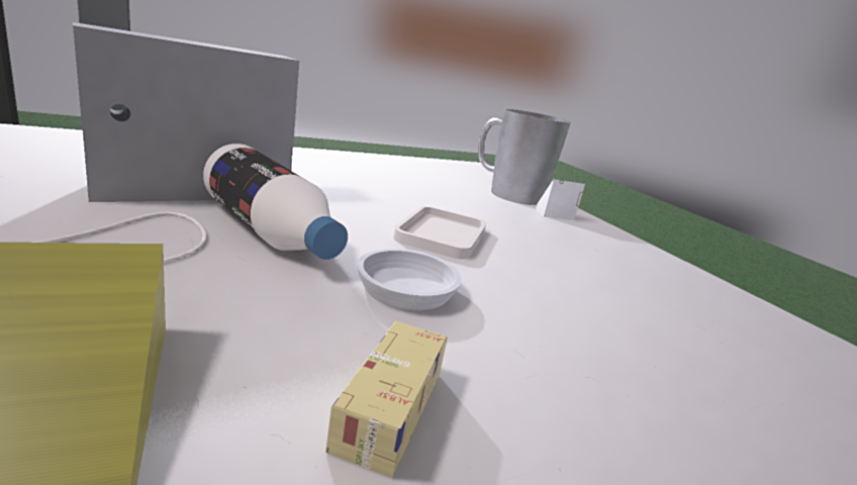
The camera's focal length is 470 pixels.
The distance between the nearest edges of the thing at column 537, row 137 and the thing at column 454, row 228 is 15.4 centimeters.
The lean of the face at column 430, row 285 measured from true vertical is 90 degrees.
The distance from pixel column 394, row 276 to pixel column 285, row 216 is 9.5 centimeters.
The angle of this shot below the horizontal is 21 degrees.
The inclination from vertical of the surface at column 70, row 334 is 71 degrees.
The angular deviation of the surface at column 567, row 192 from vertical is 0 degrees.
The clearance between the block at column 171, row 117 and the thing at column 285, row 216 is 0.9 centimeters.
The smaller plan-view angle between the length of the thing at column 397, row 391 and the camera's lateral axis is 74 degrees.
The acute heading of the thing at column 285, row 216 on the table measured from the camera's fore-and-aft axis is 46 degrees.
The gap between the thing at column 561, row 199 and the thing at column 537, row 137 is 1.3 centimeters.
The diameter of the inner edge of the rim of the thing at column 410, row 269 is 7.1 centimeters.
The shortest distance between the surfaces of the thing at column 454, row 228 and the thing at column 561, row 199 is 13.6 centimeters.
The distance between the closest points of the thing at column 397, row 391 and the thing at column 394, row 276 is 5.4 centimeters.
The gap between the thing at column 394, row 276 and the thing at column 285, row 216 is 1.4 centimeters.
